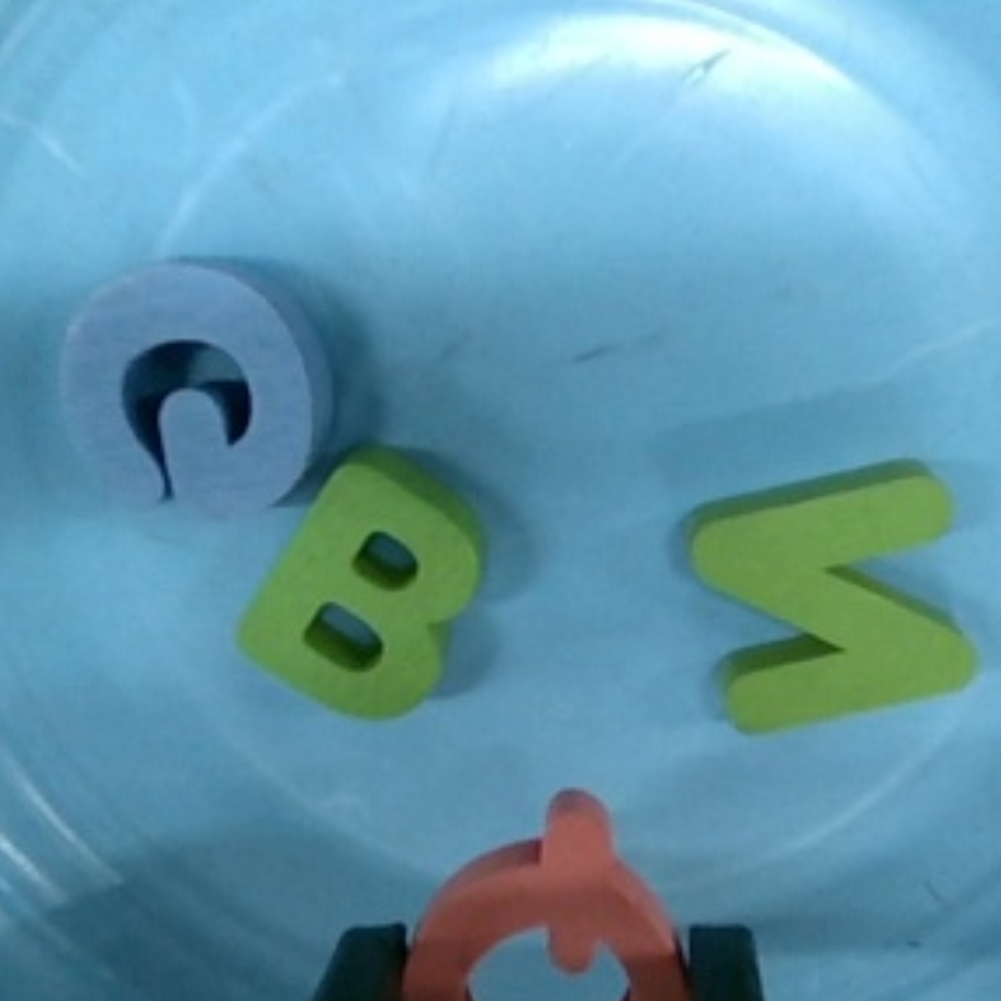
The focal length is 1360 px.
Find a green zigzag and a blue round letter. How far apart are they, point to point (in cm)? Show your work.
Green zigzag: pixel (834, 593), depth ~ 16.4 cm
Blue round letter: pixel (201, 386), depth ~ 16.3 cm
Gap in the image plane ~ 8.0 cm
Depth gap = 16.4 - 16.3 = 0.1 cm
Total distance = sqrt(gap in the image plane**2 + depth gap**2) = sqrt(8.0**2 + 0.1**2) = 8.0 cm
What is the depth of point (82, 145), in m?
0.156
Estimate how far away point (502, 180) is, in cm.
15.7
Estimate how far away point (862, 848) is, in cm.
18.2
